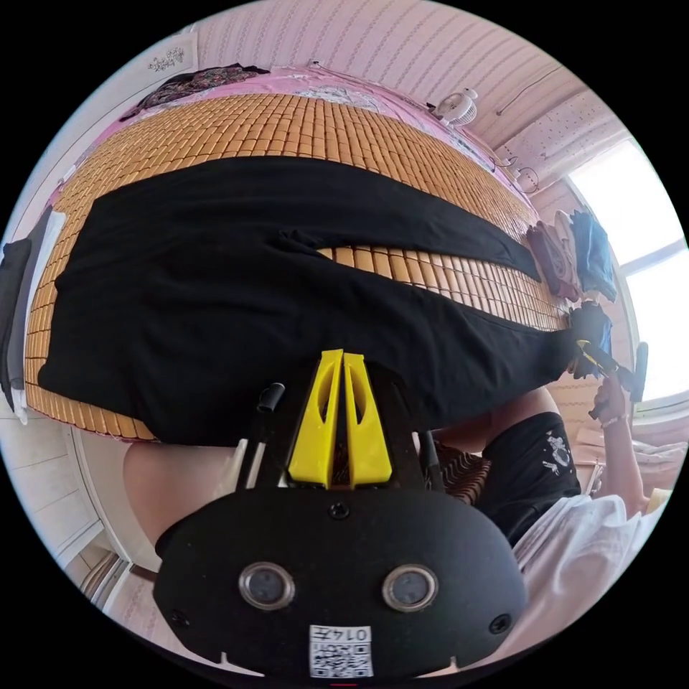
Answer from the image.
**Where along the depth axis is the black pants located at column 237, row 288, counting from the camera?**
169 mm.

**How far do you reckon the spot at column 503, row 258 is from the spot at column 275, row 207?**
483 mm.

